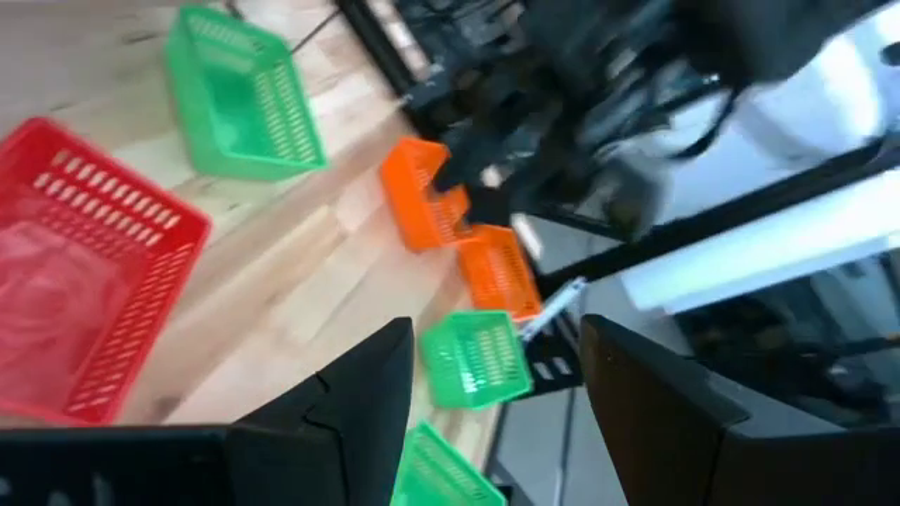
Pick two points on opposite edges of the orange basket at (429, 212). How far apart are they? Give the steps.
Actual size ~ 15.5 cm
Edges: (403, 138), (446, 245)
Size in pixels = sqrt((446 - 403)**2 + (245 - 138)**2) = 115 px
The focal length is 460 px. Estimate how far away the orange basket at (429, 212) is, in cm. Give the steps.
Distance from the camera = focal length * actual size / size in pixels = 460 * 15.5 / 115 = 62.0 cm
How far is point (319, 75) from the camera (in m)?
0.593
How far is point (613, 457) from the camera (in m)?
0.088
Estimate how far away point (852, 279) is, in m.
3.927
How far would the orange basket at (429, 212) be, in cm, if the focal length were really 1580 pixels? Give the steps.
Distance from the camera = focal length * actual size / size in pixels = 1580 * 15.5 / 115 = 213.0 cm
